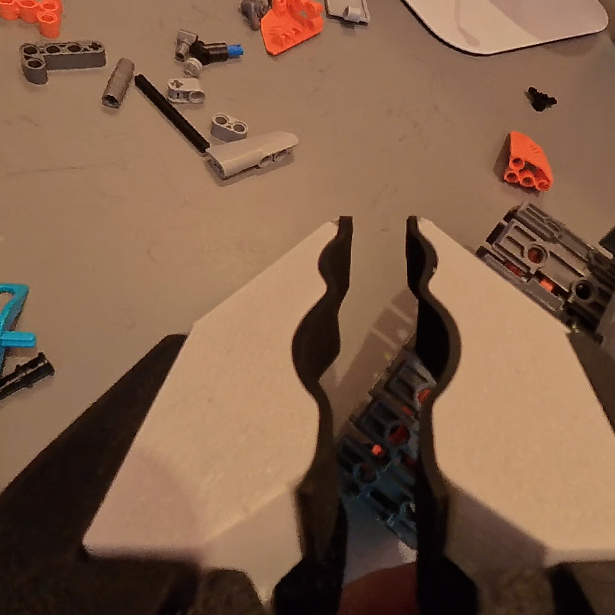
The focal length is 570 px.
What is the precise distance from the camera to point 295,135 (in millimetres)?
261

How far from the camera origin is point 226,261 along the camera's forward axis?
0.222 meters

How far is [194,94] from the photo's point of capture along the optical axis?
0.828ft

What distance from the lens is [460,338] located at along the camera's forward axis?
92mm

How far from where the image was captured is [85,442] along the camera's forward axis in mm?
81

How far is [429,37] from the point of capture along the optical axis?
1.054ft

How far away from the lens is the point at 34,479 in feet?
0.251
